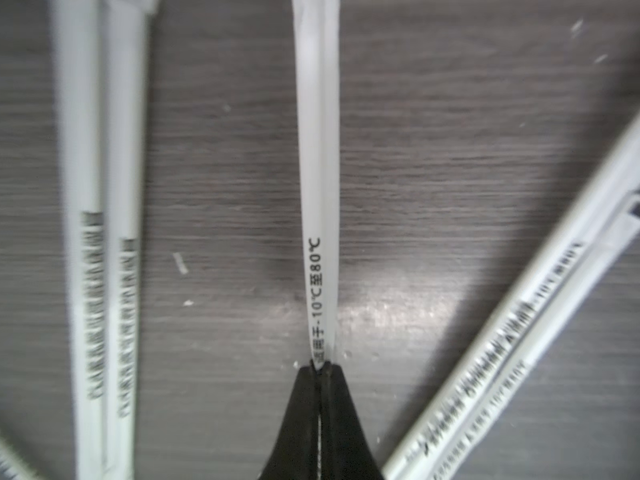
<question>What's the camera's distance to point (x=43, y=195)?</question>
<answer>Relative to the camera, point (x=43, y=195) sits at a depth of 102 mm.</answer>
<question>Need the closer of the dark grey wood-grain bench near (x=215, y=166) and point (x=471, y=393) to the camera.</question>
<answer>Of point (x=471, y=393) and the dark grey wood-grain bench near (x=215, y=166), the one nearer the lens is the dark grey wood-grain bench near (x=215, y=166).</answer>
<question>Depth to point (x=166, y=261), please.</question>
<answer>The distance from the camera to point (x=166, y=261) is 109 mm.</answer>
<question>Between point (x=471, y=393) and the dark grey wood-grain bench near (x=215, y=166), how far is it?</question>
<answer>The direct distance between the dark grey wood-grain bench near (x=215, y=166) and point (x=471, y=393) works out to 138 mm.</answer>
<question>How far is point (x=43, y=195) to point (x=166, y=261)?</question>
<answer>From point (x=43, y=195) to point (x=166, y=261) it is 52 mm.</answer>
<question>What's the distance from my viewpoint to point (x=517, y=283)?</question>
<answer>Point (x=517, y=283) lies at roughly 106 mm from the camera.</answer>
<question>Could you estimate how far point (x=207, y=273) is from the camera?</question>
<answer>Point (x=207, y=273) lies at roughly 111 mm from the camera.</answer>
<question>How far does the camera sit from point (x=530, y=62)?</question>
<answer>Measured from the camera, point (x=530, y=62) is 84 mm away.</answer>
